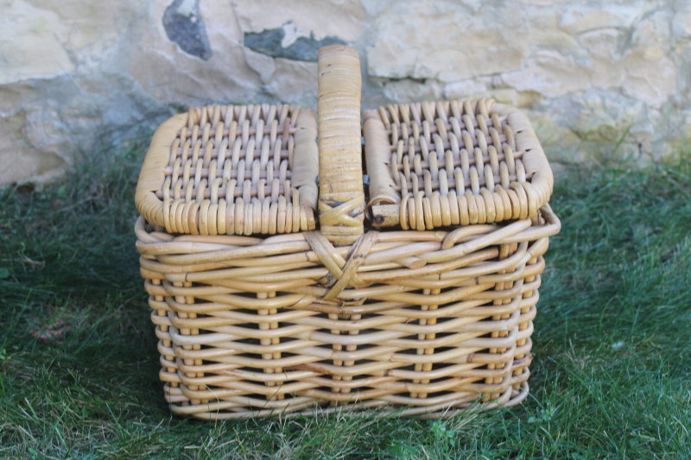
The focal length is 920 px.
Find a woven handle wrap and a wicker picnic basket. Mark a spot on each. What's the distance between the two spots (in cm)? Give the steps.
Woven handle wrap: at (339, 145), depth ≈ 82.8 cm
Wicker picnic basket: at (339, 273), depth ≈ 85.4 cm
Offset across the image ≈ 11.6 cm
Depth offset = 85.4 - 82.8 = 2.6 cm
Total distance = sqrt(offset across the image^2 + depth offset^2) = sqrt(11.6^2 + 2.6^2) = 11.9 cm
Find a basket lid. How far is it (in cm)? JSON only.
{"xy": [453, 165], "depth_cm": 91.7}
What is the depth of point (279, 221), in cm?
85.5
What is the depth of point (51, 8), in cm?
118.8
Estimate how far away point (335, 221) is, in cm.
83.9
